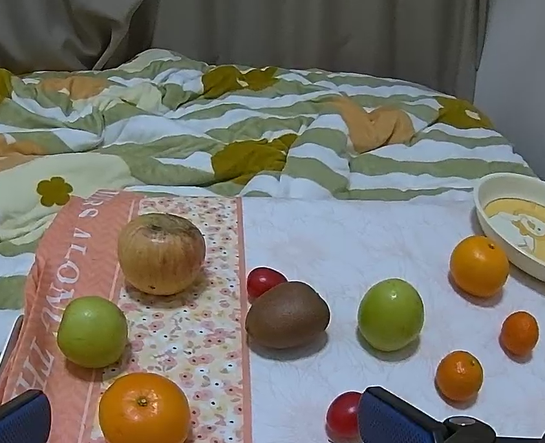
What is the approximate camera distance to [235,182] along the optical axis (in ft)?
2.973

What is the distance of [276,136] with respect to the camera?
105.8 centimetres

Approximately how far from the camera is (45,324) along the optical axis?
0.345 meters

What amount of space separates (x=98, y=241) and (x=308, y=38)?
1298mm

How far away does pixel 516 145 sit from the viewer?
4.379ft

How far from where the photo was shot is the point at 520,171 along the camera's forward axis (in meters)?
1.028

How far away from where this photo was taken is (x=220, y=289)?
41.0 cm

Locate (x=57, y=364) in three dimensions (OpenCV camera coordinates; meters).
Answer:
(-0.161, 0.106, 0.327)

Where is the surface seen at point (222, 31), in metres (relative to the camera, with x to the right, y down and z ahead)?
(-0.151, -0.637, 1.524)

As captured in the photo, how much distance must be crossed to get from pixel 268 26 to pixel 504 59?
0.767 m

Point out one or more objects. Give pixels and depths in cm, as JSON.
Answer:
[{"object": "small red round fruit", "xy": [344, 415], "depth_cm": 29.4}, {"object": "large orange", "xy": [143, 417], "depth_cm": 25.9}, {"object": "green apple", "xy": [92, 331], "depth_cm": 30.8}, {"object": "brown fuzzy kiwi", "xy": [287, 315], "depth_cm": 34.7}]

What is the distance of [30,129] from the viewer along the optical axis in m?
0.983

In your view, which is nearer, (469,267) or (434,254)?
(469,267)

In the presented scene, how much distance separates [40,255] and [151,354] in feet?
0.502

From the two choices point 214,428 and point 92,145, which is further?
point 92,145

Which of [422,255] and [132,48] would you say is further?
[132,48]

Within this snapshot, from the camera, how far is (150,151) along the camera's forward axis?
975 millimetres

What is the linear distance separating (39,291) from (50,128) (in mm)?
757
